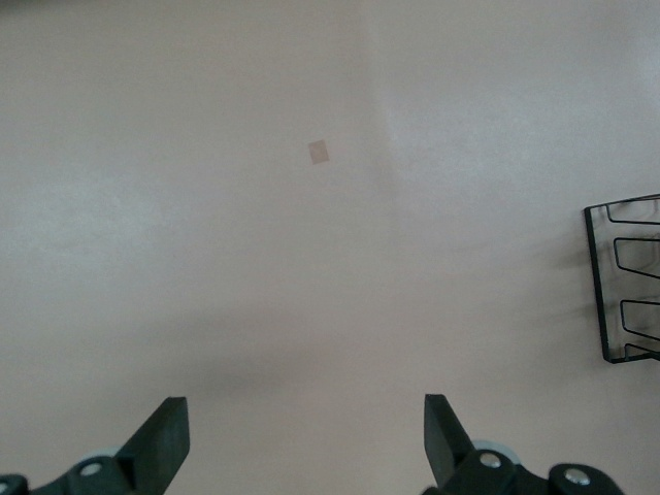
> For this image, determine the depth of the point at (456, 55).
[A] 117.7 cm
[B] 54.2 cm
B
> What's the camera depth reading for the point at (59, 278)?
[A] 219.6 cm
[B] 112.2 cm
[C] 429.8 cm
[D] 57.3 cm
D
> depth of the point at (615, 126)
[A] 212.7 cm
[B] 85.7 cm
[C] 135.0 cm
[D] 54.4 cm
D
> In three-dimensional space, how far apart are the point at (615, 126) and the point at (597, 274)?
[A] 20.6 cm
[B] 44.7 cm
A
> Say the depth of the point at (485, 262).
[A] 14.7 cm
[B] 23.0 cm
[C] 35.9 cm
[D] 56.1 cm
D
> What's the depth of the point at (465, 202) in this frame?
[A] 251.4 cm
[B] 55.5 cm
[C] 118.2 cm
B
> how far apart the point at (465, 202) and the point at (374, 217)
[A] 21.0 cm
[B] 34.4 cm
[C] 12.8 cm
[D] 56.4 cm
C
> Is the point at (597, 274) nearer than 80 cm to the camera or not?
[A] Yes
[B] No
A
